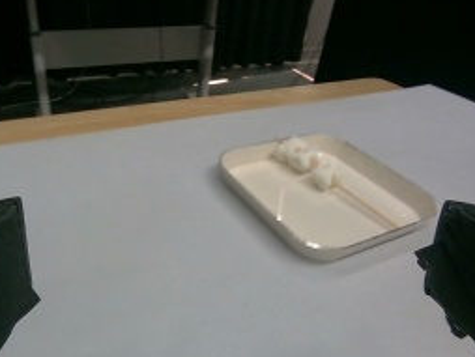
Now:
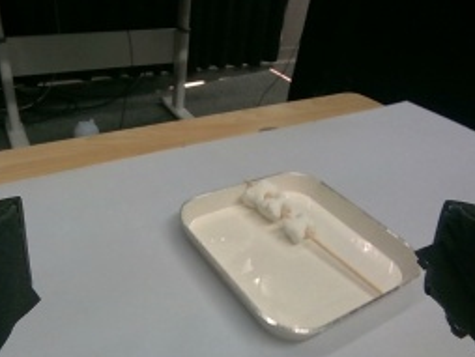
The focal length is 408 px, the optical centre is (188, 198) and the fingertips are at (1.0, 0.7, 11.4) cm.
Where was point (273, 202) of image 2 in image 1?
[303, 155]
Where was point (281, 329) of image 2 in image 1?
[311, 248]
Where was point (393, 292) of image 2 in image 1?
[410, 226]
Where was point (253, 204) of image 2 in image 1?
[284, 158]
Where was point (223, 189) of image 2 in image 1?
[257, 145]
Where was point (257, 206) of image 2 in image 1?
[287, 159]
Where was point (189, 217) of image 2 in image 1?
[228, 166]
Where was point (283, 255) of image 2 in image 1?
[312, 199]
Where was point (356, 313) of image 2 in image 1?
[377, 239]
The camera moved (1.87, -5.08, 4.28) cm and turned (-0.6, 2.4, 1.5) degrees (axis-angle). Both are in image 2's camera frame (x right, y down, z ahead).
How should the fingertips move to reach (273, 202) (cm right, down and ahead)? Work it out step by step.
In image 1: (303, 155)
Lens distortion: small
Without the rotation = (303, 155) rotated by (0.6, -2.4, -1.5) degrees = (284, 148)
Shift in y = 148 - 202 = -54 px
Pixels from centre = 148 - 198 = -50 px
Depth = (focal length * move down - pixels from centre * move ahead) / shift = (408 * (-5.08) - (-50) * 4.28) / (-54) = (-2072.64 - (-214)) / (-54) = -1858.64 / (-54) = 34.4 cm
Right of the camera = (x - centre x) * depth / focal length = (273 - 188) * 34.4 / 408 = 7.2 cm
Down from the camera = (y - centre y) * depth / focal length = (202 - 198) * 34.4 / 408 = 0.3 cm
From the fingertips = (right, down, depth) - fingertips = (7.2, 0.3, 34.4) - (1.0, 0.7, 11.4) = (6.2, -0.4, 23.0) cm
Would the fingertips close on that exact spot? no
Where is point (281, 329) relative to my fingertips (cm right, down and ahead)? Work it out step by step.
In image 1: (311, 248)
Lens distortion: small
Without the rotation = (311, 248) rotated by (0.6, -2.4, -1.5) degrees = (294, 240)
Shift in y = 240 - 329 = -89 px
Pixels from centre = 240 - 198 = 42 px
Depth = (focal length * move down - pixels from centre * move ahead) / shift = (408 * (-5.08) - 42 * 4.28) / (-89) = (-2072.64 - 179.76) / (-89) = -2252.4 / (-89) = 25.3 cm
Right of the camera = (x - centre x) * depth / focal length = (281 - 188) * 25.3 / 408 = 5.8 cm
Down from the camera = (y - centre y) * depth / focal length = (329 - 198) * 25.3 / 408 = 8.1 cm
From the fingertips = (right, down, depth) - fingertips = (5.8, 8.1, 25.3) - (1.0, 0.7, 11.4) = (4.8, 7.4, 13.9) cm
Would the fingertips close on that exact spot? no
